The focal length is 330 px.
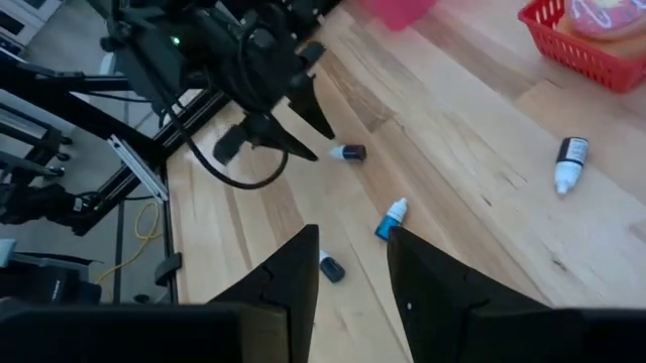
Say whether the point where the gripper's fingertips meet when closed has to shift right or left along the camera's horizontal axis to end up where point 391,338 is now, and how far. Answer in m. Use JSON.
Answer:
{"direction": "right", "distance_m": 0.052}

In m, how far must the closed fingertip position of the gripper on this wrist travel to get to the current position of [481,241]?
0.23

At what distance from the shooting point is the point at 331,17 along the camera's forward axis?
1.881 ft

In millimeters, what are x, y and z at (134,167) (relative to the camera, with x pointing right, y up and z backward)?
(-351, 30, -607)

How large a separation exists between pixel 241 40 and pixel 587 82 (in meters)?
0.33

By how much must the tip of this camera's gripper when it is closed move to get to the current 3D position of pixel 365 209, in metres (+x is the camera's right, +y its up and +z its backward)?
(0.038, -0.010, -0.265)

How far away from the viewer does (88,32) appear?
3470 millimetres

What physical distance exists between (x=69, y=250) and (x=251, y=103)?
3243 mm

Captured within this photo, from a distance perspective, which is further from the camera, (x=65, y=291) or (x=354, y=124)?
(x=65, y=291)

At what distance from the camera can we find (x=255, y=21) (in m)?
0.30

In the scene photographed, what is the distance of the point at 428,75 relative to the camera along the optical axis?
0.41 metres

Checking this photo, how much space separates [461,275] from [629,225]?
0.878 ft

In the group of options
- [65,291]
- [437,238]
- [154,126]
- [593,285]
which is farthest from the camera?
[65,291]

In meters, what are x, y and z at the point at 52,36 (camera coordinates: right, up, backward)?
(-2.859, 1.559, -3.432)

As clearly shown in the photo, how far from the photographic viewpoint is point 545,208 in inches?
10.99

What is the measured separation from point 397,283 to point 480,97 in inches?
12.82

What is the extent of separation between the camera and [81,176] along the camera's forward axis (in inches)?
131.92

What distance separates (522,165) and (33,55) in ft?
15.40

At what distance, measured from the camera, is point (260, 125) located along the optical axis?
0.36 metres

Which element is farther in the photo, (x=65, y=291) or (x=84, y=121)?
(x=65, y=291)

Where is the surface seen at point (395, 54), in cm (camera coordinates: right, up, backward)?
(9.9, 17.9, -45.2)

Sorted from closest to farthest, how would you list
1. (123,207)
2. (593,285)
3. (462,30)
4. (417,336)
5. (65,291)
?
(417,336) < (593,285) < (462,30) < (65,291) < (123,207)

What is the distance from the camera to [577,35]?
28.3 centimetres

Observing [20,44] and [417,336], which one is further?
[20,44]

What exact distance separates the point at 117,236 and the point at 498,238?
274.0cm

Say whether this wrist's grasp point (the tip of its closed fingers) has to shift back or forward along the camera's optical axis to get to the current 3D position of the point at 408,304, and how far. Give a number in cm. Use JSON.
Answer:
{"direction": "back", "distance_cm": 2.3}

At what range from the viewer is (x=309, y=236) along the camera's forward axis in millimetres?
96
